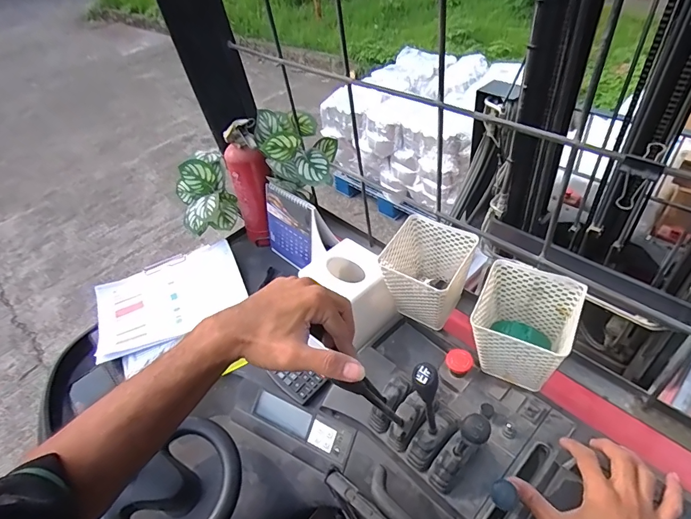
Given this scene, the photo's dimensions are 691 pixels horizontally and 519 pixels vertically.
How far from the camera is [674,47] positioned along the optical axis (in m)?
1.091

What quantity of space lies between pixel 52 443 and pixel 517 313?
0.583 metres

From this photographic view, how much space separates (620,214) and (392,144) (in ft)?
5.178

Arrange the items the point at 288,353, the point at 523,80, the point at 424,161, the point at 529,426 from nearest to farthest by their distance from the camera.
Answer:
1. the point at 288,353
2. the point at 529,426
3. the point at 523,80
4. the point at 424,161

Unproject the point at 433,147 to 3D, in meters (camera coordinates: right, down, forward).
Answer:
(0.534, -0.676, 2.502)

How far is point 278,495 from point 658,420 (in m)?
0.560

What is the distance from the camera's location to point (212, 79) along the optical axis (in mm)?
825

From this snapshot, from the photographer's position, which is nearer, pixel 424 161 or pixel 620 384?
pixel 620 384

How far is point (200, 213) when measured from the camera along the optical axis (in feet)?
2.986

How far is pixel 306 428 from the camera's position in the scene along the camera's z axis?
0.680 meters

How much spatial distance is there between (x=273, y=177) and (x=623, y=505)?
745 millimetres

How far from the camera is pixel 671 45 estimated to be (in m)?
1.096

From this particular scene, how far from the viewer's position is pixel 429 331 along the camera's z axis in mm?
709

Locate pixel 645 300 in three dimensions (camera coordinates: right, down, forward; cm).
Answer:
(104.1, 14.1, 143.3)

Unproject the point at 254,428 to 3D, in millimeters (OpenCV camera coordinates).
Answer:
(-158, 293, 718)

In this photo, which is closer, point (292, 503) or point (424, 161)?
point (292, 503)

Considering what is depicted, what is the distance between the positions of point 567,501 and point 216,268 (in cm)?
79.8

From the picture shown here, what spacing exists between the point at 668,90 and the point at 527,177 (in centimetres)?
47.3

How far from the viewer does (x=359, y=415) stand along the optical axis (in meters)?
0.635

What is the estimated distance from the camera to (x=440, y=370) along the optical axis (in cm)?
66.0

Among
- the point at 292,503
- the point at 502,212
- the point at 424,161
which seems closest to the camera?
the point at 292,503

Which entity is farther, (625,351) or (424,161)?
(424,161)

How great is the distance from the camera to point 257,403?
725 mm
